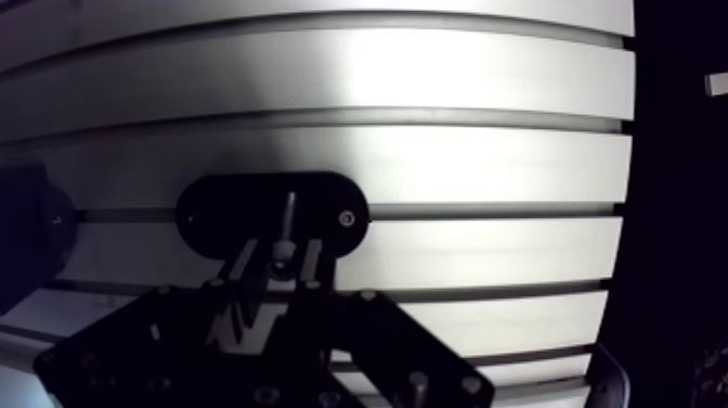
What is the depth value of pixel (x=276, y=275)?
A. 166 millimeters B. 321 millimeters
A

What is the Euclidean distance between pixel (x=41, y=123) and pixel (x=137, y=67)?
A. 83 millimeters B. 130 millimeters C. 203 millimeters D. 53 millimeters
A

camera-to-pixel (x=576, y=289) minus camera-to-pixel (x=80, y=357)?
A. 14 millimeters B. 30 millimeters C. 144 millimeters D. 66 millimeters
C

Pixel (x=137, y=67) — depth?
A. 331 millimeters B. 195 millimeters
B

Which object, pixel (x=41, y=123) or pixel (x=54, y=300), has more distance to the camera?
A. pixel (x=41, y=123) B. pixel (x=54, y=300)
B

